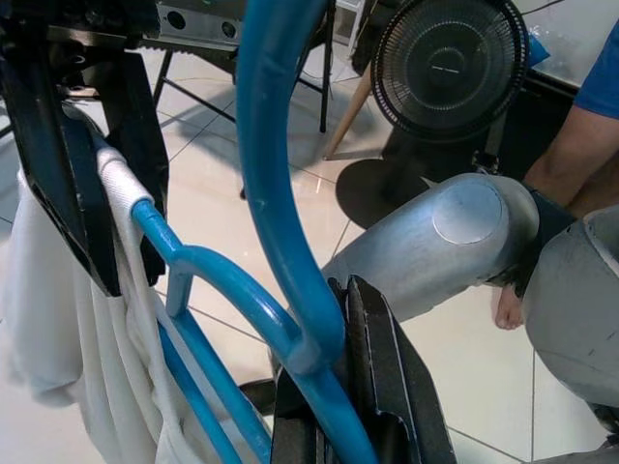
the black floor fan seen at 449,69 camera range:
33.3 inches
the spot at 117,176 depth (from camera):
4.8 inches
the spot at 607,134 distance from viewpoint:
33.1 inches
